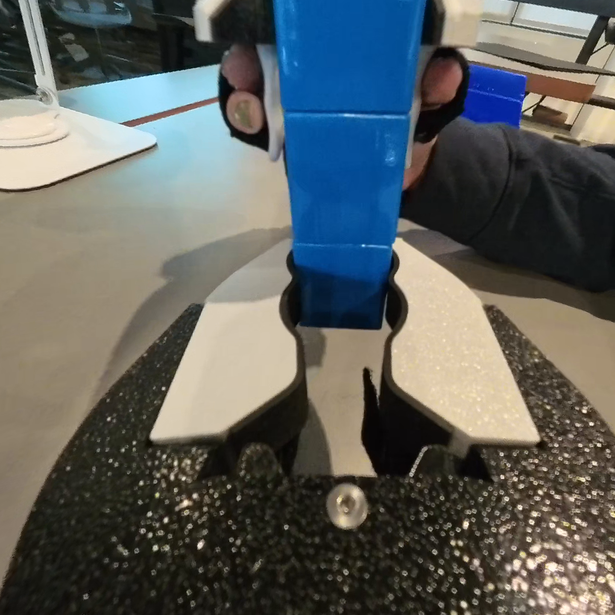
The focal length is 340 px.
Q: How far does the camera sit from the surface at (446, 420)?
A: Around 2.6 inches.
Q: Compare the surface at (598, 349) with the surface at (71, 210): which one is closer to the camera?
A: The surface at (598, 349) is nearer the lens.
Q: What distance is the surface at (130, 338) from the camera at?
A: Somewhere near 8.3 inches.
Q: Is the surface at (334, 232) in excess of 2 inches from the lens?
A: Yes.
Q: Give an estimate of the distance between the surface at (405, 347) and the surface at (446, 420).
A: I get 0.8 inches.
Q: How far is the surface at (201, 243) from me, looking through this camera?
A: The surface at (201, 243) sits about 10.9 inches away.
